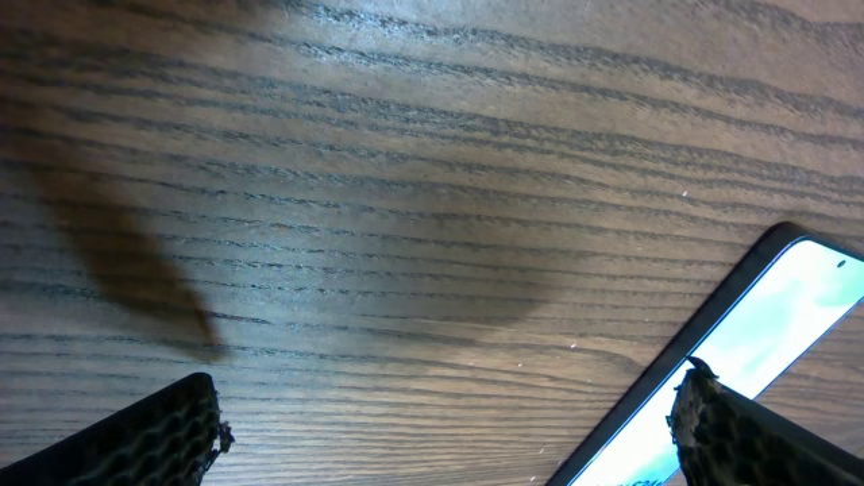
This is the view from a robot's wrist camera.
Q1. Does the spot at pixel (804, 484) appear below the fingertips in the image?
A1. Yes.

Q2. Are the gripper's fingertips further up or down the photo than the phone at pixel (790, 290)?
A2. Down.

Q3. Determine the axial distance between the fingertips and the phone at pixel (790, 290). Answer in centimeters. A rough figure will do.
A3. 6 cm.

